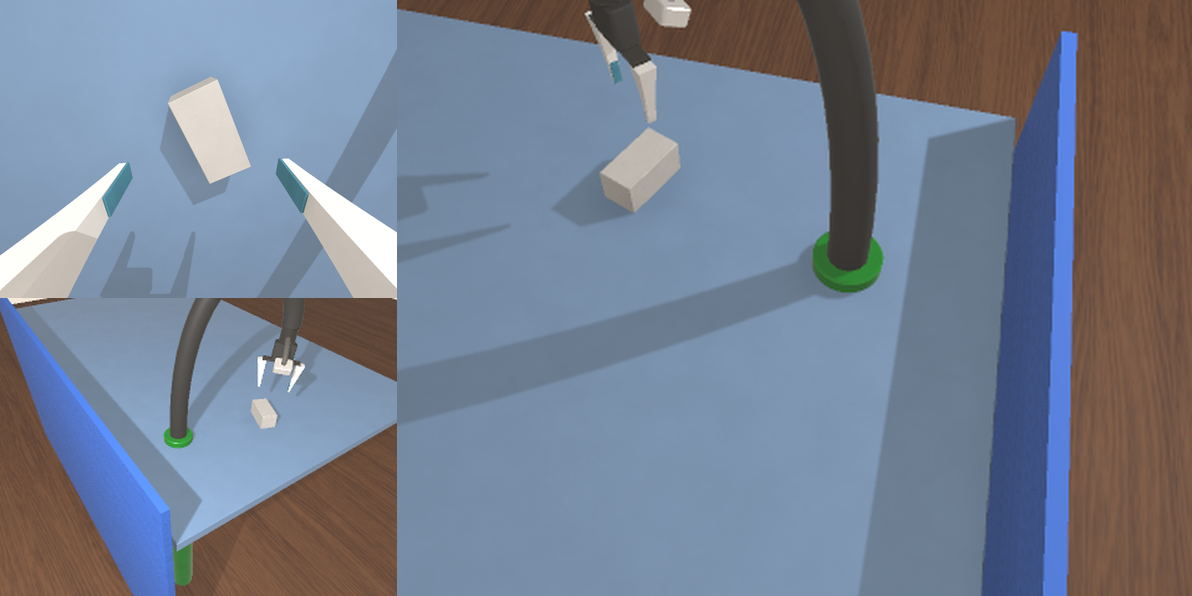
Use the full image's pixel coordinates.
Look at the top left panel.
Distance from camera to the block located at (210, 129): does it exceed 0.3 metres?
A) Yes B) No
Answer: B
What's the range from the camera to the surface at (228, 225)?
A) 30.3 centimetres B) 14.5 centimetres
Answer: A
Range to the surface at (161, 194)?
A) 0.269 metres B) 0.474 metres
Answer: A
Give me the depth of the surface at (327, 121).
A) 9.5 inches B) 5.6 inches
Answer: A
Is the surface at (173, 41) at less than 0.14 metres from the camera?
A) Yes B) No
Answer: B
